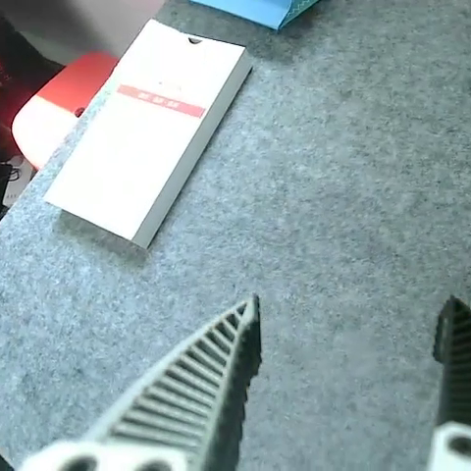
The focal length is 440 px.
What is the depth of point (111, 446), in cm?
7.7
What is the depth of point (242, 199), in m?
0.341
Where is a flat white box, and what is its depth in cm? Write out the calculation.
Pixel: (144, 129)
Edge pixels: (92, 223), (202, 37)
Size in pixels = sqrt((202 - 92)**2 + (223 - 37)**2) = 216 px
Real size ~ 18.2 cm
Depth = focal length * real size / size in pixels = 440 * 18.2 / 216 = 37.1 cm
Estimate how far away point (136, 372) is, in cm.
31.0
